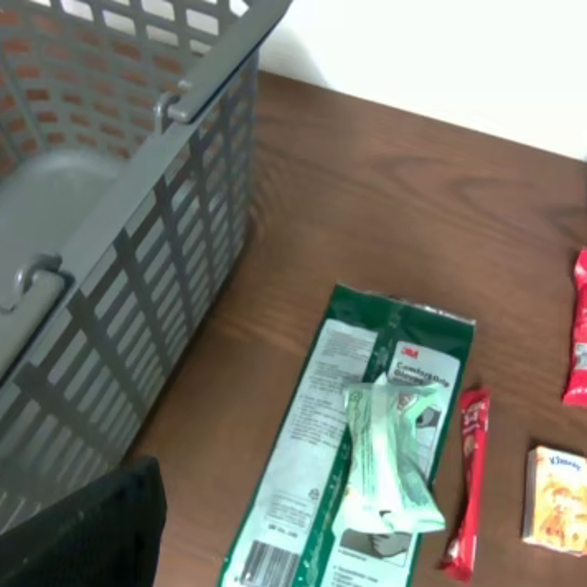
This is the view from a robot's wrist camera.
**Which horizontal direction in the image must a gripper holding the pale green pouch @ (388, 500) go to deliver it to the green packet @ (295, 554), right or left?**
left

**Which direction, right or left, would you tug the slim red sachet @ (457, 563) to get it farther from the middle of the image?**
right

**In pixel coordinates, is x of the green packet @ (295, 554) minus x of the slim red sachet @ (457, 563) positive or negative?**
negative

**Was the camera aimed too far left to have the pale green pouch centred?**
yes

